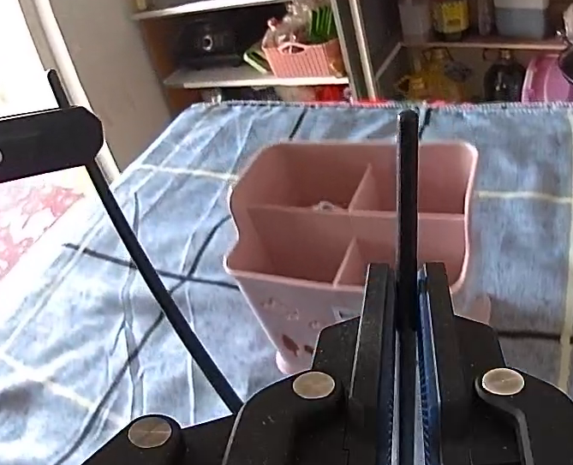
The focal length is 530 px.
How far back from the lens is the pink utensil holder at [352, 223]?
Answer:
The depth is 31.3 cm.
How far back from the lens is the point at [2, 400]?
Answer:
The depth is 43.3 cm.
How far back from the lens is the point at [12, 123]?
Answer:
The depth is 14.1 cm.
How far back from the lens is the point at [146, 382]?
Answer:
The depth is 41.0 cm.
